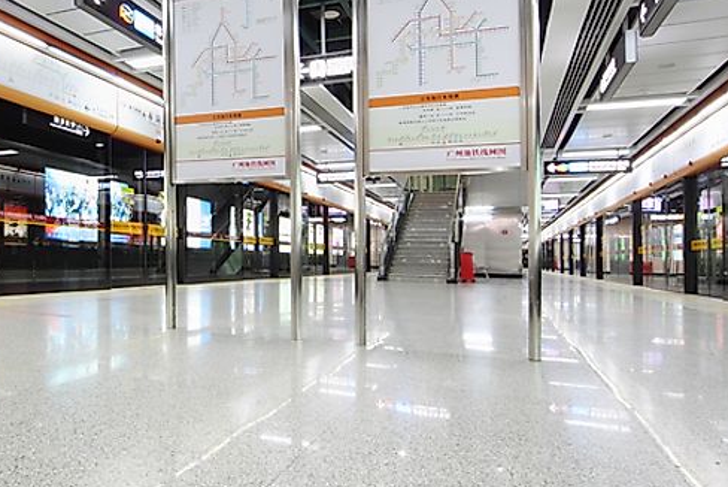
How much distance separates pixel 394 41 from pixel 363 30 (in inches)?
7.5

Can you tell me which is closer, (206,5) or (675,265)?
(206,5)

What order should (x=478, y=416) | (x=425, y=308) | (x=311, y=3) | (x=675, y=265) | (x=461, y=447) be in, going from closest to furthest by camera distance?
(x=461, y=447) → (x=478, y=416) → (x=425, y=308) → (x=311, y=3) → (x=675, y=265)

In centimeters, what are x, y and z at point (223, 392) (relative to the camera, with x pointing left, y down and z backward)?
(53, 53, -228)

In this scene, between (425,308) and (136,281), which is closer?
(425,308)

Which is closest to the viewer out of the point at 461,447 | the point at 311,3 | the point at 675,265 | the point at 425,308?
the point at 461,447

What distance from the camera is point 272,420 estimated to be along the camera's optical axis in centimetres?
193

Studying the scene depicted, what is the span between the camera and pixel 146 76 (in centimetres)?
1020

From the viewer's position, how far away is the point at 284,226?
19602 mm

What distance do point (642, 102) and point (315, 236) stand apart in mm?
12118

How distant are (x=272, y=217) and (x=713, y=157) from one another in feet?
31.2

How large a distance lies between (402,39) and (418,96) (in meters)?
0.33

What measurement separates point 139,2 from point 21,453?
6054 mm

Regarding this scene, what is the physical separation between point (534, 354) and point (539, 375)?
0.44m

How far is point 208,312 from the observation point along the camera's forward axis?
5614mm

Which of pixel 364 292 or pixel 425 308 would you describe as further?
pixel 425 308

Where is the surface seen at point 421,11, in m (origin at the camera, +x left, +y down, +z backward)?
(-0.26, -1.26, -3.61)

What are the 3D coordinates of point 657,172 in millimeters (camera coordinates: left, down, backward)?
(-5794, -1565, -15521)

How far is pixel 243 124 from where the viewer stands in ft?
13.3

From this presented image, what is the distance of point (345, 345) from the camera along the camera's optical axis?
369cm

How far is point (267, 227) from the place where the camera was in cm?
1706

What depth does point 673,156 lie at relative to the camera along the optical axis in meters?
14.3

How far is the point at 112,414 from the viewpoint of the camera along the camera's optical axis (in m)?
1.87
